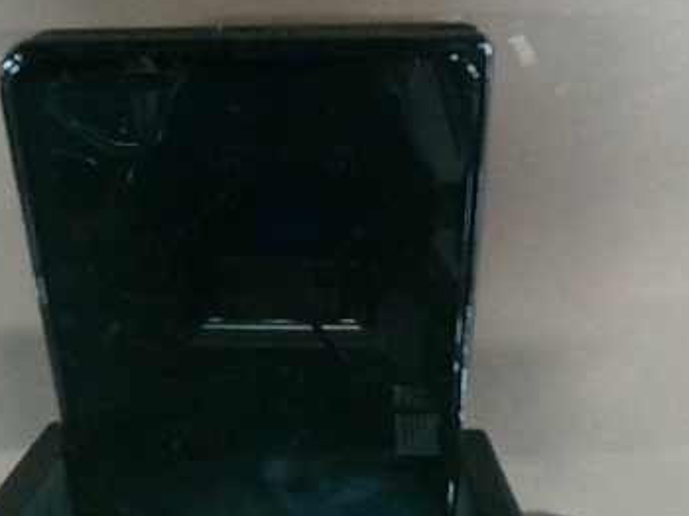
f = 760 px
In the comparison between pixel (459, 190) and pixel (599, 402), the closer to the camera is pixel (459, 190).
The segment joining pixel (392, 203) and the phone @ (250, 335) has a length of three centimetres.
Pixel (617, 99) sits fourteen centimetres from the camera.
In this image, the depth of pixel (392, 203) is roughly eleven centimetres.
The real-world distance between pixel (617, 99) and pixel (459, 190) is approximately five centimetres.
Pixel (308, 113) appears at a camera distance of eleven centimetres.
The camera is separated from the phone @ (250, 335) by twelve centimetres.
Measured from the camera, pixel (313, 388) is thirteen centimetres away.
